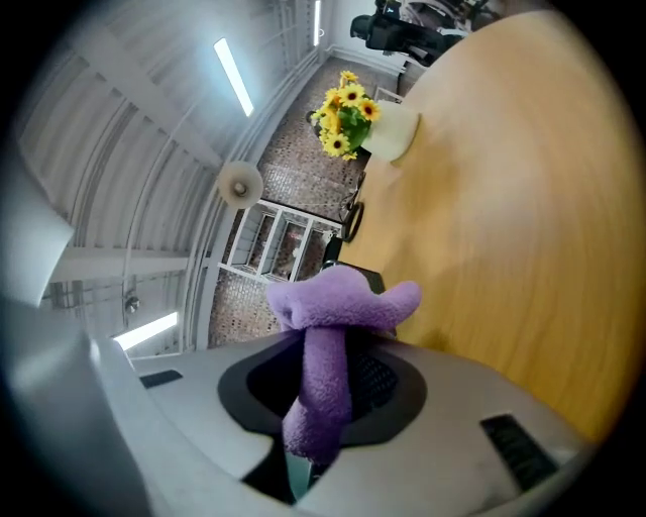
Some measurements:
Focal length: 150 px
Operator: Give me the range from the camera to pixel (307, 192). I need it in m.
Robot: Estimated at 2.547 metres.
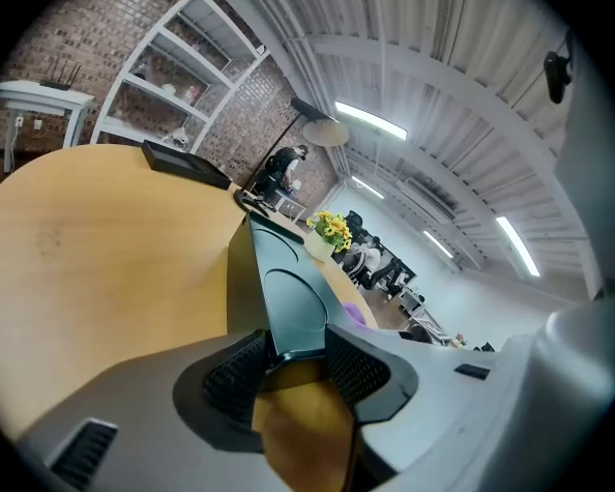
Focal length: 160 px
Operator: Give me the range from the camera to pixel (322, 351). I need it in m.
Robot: Estimated at 0.106 metres.
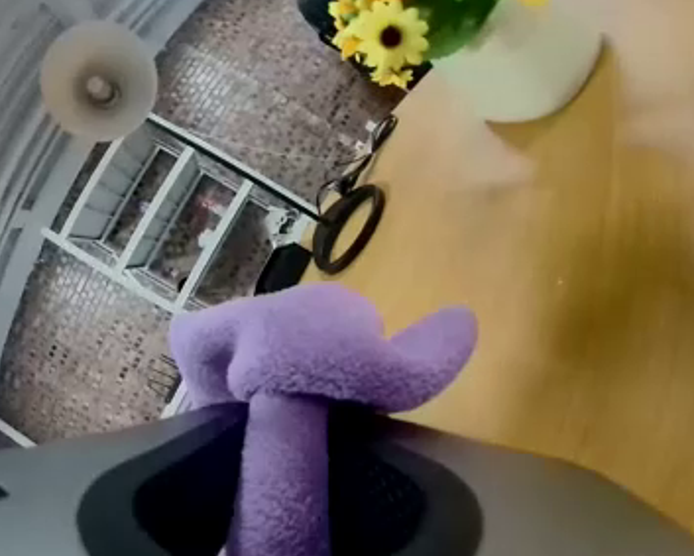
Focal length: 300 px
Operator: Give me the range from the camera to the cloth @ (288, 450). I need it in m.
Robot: Estimated at 0.083 metres.
